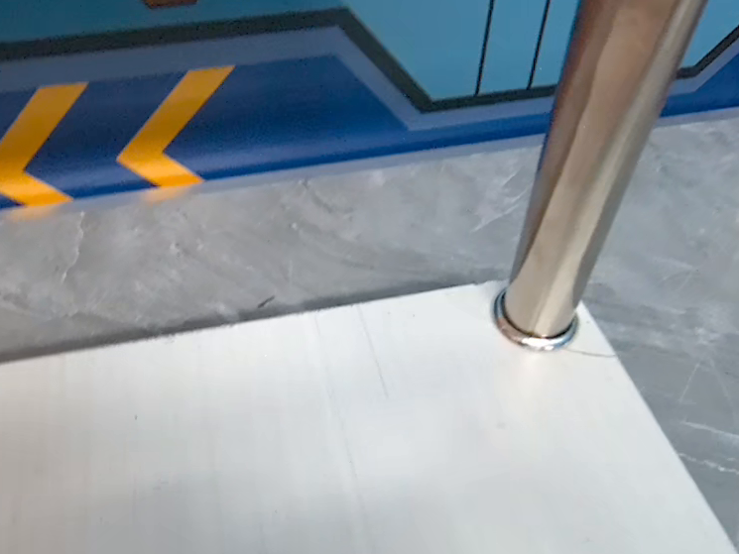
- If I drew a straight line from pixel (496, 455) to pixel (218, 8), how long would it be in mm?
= 276
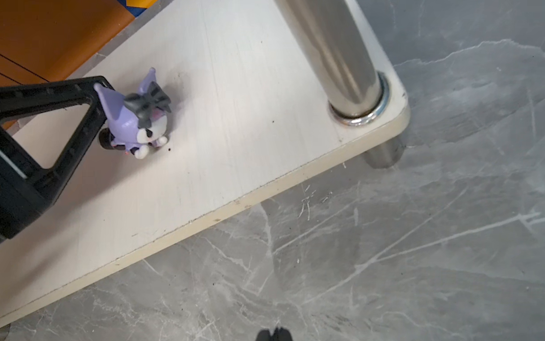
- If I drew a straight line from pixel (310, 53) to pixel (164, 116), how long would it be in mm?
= 135
